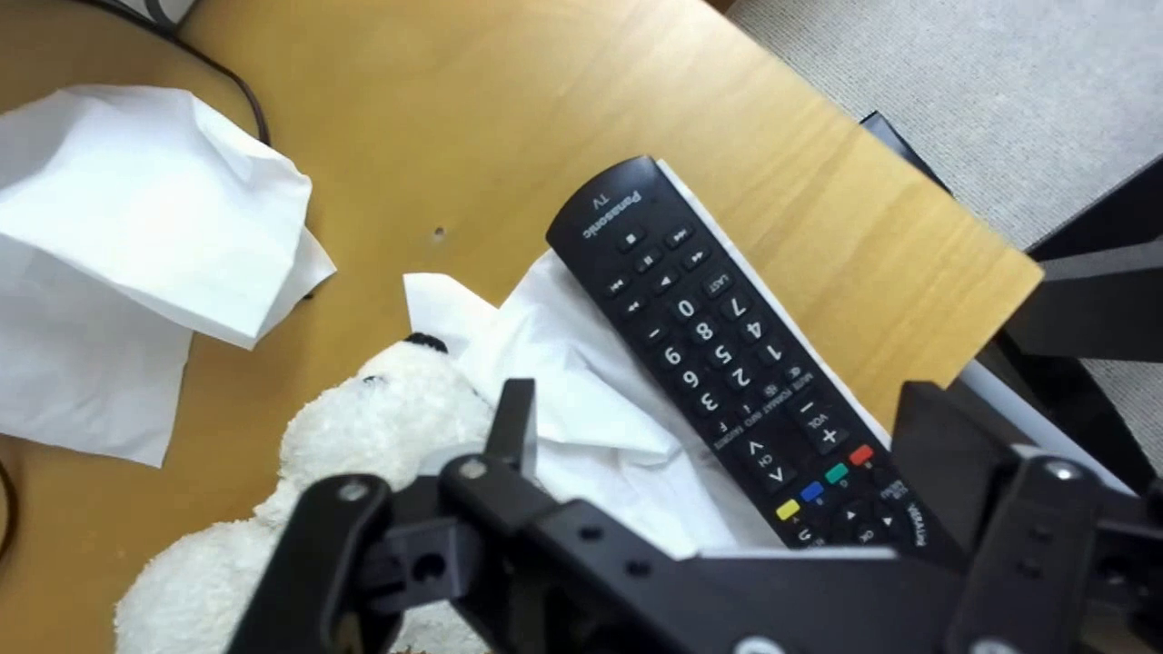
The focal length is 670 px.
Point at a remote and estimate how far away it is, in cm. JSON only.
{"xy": [777, 416], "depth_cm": 23.8}
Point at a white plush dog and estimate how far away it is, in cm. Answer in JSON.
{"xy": [405, 410], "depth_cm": 21.0}
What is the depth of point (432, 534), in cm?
11.1
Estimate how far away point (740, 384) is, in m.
0.238
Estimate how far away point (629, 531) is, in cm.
9.1
